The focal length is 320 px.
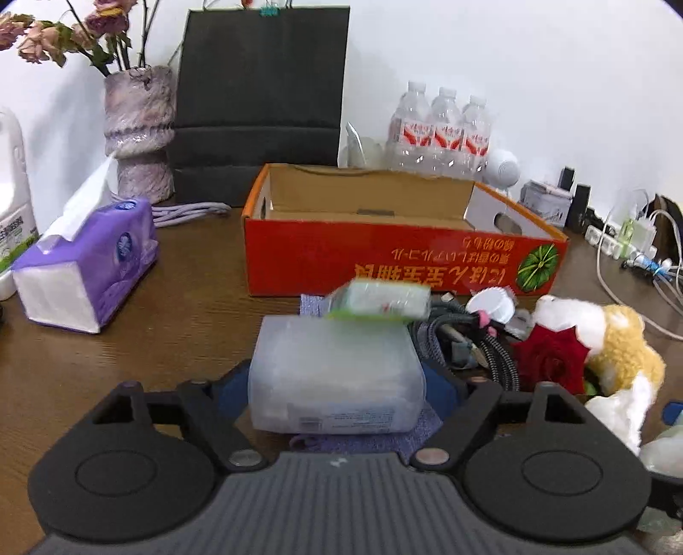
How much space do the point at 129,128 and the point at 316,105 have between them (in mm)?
293

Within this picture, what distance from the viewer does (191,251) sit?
0.328 m

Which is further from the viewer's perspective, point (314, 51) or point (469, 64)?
point (469, 64)

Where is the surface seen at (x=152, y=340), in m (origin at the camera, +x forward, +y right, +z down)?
(0.206, -0.140, 0.040)

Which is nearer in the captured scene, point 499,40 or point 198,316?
point 198,316

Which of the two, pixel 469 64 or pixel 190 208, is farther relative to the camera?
pixel 469 64

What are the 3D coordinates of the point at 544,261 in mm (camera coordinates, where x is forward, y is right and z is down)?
(287, 215, -26)

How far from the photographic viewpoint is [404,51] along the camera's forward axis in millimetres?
457

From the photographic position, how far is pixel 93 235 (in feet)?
0.628

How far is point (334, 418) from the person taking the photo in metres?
0.140

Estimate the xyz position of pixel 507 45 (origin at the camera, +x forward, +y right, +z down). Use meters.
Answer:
(0.443, 0.342, -0.493)

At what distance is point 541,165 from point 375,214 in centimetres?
46.7

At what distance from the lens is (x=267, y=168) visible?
392mm

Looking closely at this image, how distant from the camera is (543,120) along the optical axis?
1.758 feet

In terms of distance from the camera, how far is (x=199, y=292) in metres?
0.264

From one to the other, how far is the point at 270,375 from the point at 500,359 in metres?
0.153

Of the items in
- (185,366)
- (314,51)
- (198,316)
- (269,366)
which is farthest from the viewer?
(314,51)

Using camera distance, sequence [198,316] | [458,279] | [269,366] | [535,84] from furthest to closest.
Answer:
[535,84], [458,279], [198,316], [269,366]

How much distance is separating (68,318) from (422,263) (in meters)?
0.305

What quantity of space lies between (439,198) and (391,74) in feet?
0.831

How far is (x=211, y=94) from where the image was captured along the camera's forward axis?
0.376 metres

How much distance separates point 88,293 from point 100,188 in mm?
95

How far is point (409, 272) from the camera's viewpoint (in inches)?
10.71
